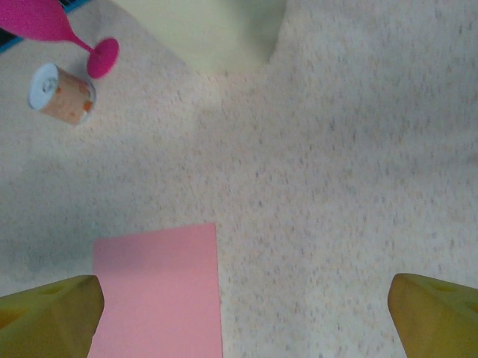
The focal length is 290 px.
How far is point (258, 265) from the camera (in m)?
0.29
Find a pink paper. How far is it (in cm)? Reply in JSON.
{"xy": [158, 276], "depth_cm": 33.8}
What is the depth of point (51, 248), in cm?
43.9
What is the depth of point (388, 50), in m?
0.27
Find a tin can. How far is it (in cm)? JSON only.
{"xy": [58, 95], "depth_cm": 41.8}
